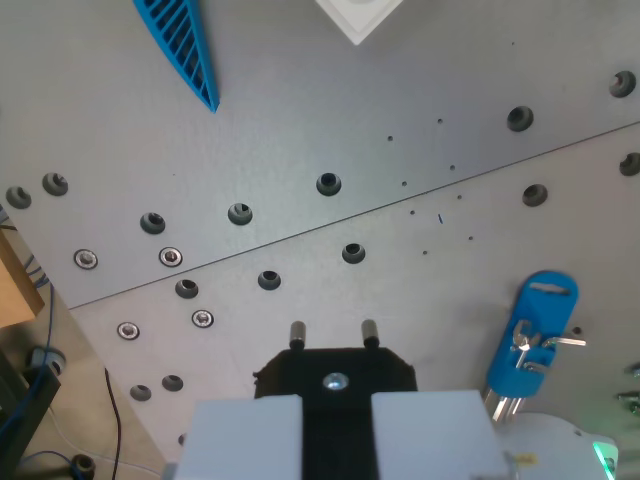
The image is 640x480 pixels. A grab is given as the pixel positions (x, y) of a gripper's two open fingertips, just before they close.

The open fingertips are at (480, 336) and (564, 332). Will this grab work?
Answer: Yes

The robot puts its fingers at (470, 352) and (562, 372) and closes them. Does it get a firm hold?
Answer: Yes

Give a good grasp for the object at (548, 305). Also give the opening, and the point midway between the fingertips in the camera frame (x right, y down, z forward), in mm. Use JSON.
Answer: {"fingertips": [[487, 353], [589, 352]], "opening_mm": 85, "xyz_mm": [181, 85, 510]}

